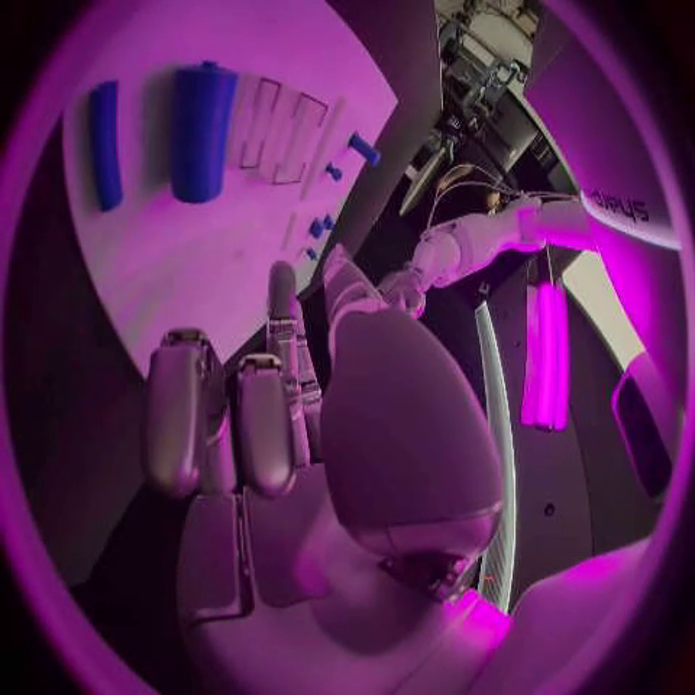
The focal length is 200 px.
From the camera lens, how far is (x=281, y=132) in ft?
0.361

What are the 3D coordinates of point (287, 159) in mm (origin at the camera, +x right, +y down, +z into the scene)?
(-48, -127, 134)

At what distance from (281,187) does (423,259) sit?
284mm

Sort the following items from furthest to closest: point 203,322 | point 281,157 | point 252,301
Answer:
point 252,301, point 203,322, point 281,157

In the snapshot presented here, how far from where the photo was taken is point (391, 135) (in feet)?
0.974

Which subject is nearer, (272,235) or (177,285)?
(177,285)

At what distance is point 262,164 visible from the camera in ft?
0.395

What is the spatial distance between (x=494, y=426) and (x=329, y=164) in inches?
96.43

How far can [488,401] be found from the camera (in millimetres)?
1958

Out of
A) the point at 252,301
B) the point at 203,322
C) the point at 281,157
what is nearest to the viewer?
the point at 281,157

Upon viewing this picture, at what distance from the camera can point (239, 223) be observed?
157 millimetres

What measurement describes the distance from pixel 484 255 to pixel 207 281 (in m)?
0.492

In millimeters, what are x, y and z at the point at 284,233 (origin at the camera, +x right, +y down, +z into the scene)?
(-80, -123, 242)

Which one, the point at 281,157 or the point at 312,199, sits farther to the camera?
the point at 312,199

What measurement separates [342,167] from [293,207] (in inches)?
3.74

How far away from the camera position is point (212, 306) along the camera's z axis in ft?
0.629

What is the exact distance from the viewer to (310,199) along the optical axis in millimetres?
234

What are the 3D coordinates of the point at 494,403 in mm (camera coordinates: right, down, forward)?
(1792, 541, 1874)

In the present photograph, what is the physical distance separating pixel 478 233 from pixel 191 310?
50.8 centimetres

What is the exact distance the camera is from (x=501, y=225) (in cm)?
33.7

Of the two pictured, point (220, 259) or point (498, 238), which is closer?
point (220, 259)

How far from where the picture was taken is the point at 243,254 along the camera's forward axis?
19.3cm

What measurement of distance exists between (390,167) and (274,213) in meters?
0.414
